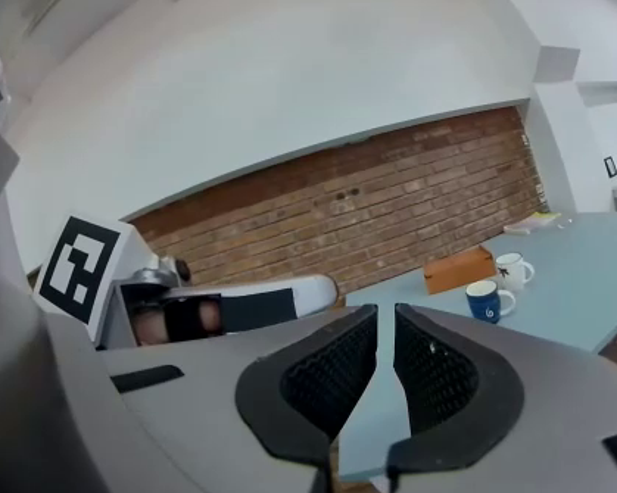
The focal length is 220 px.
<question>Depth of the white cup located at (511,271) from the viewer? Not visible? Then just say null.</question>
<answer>Around 0.420 metres.</answer>
